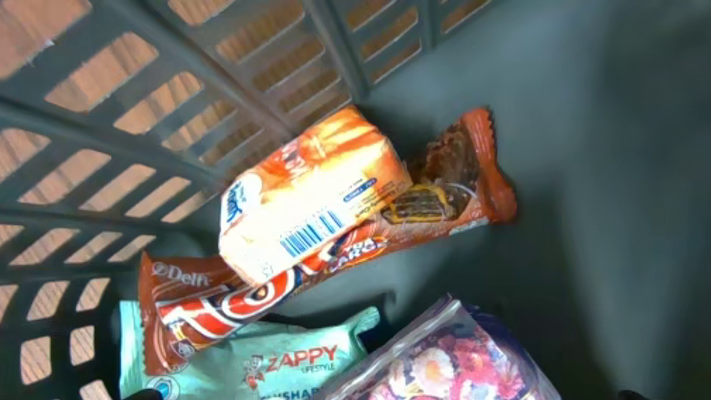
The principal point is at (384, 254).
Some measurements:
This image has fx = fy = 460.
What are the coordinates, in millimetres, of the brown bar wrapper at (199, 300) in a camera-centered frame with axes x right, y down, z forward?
(-74, 19, 182)
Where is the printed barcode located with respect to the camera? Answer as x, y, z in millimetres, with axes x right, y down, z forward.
(-24, -10, 174)
